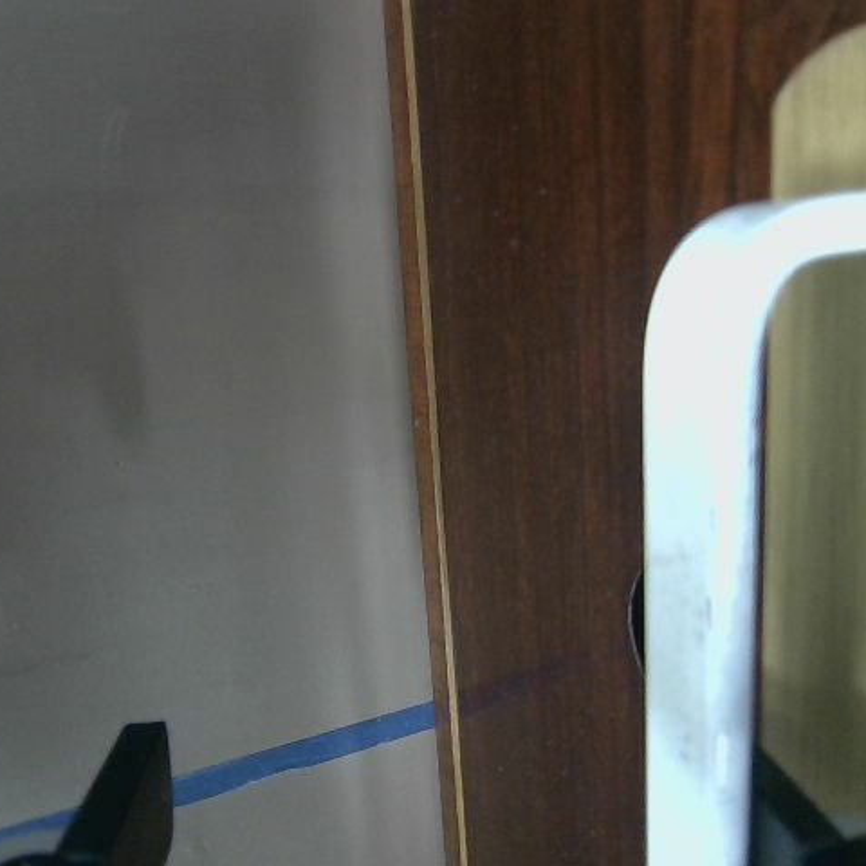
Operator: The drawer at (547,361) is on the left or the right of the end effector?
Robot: Right.
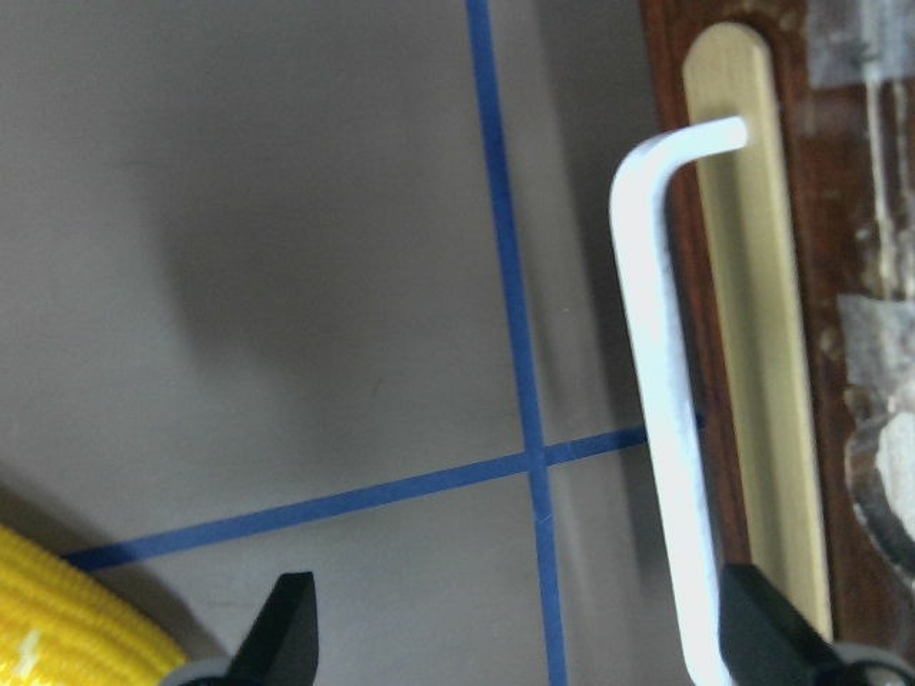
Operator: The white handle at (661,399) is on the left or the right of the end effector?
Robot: Right.
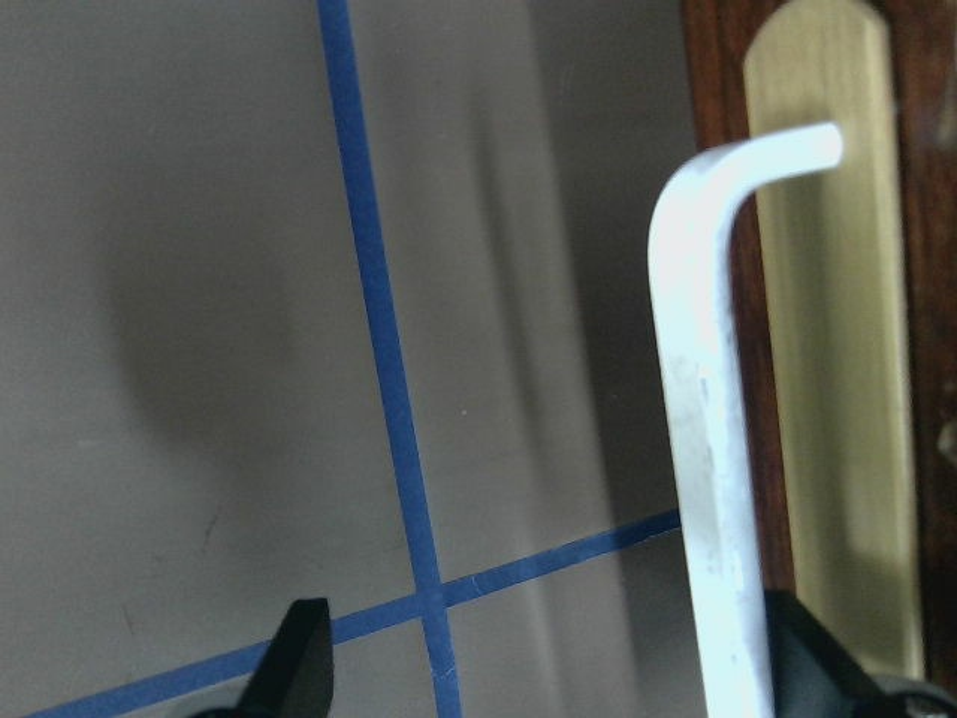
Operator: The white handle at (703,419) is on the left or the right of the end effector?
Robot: Right.
